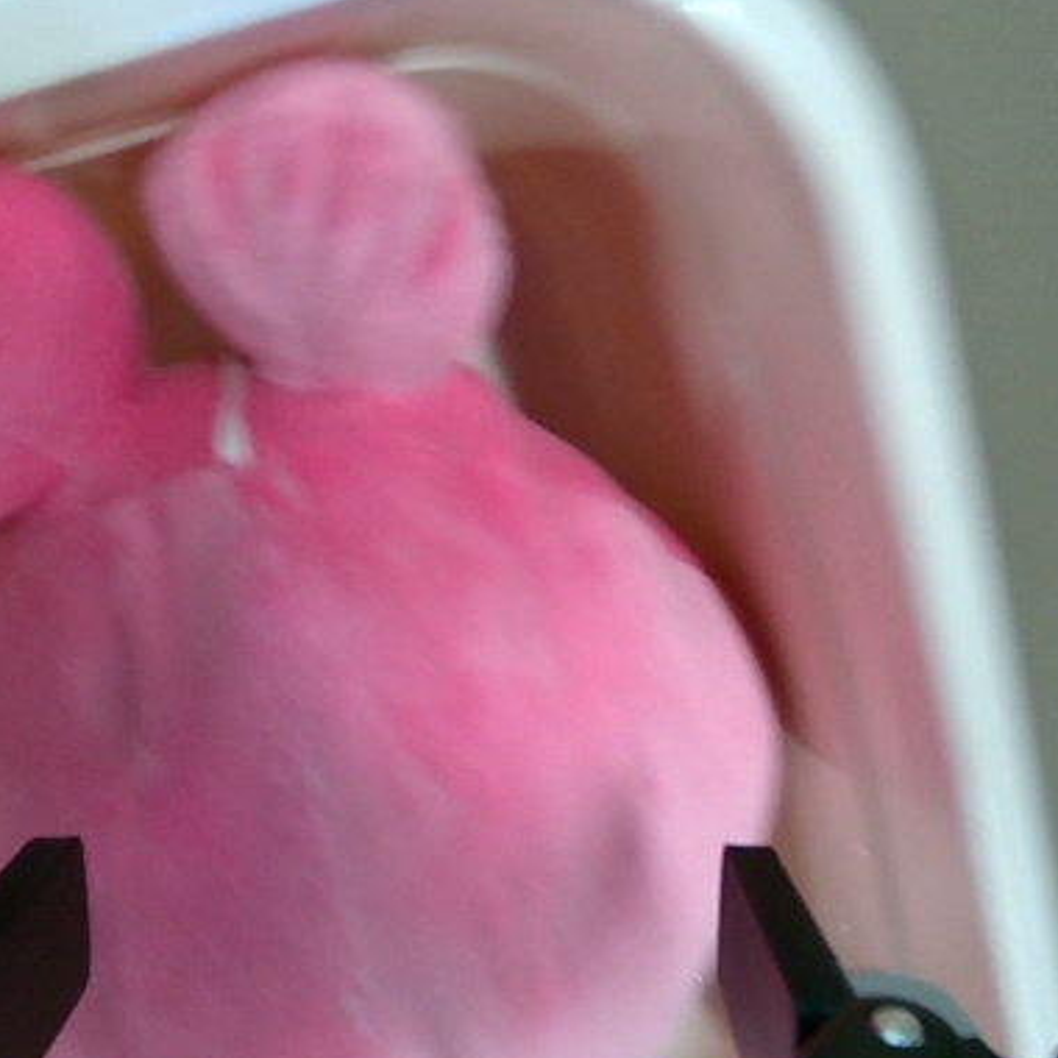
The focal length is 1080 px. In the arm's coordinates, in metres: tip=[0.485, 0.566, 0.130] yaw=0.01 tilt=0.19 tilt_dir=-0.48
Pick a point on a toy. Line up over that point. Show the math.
Toy: at (396, 725)
Spot straight below the gripper: (408, 842)
Error right in the picture ≈ -0.001 m
Error up in the picture ≈ 0.019 m
Picture right, in the arm's axes = (cos(yaw), sin(yaw)) = (cos(0.01), sin(0.01)) = (1.000, 0.010)
Picture up, in the arm's axes = (-sin(yaw), cos(yaw)) = (-0.010, 1.000)
Move = error right × picture right + error up × picture up = -0.001 × (1.000, 0.010) + 0.019 × (-0.010, 1.000) = (-0.001, 0.019) m
Goal = tip + move = (0.485, 0.566) + (-0.001, 0.019) = (0.484, 0.585) m
Distance to move = √((-0.001)² + 0.019²) = 0.019 m
Lined up to begin with (within 0.02 m)? 0.019 < 0.02, so yes
